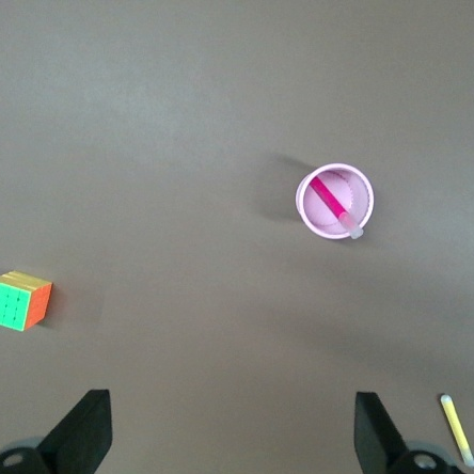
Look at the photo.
delta to the pink marker (gripper frame) (centimeters; count right and up and forward as positive): +9.5, +11.8, +39.9
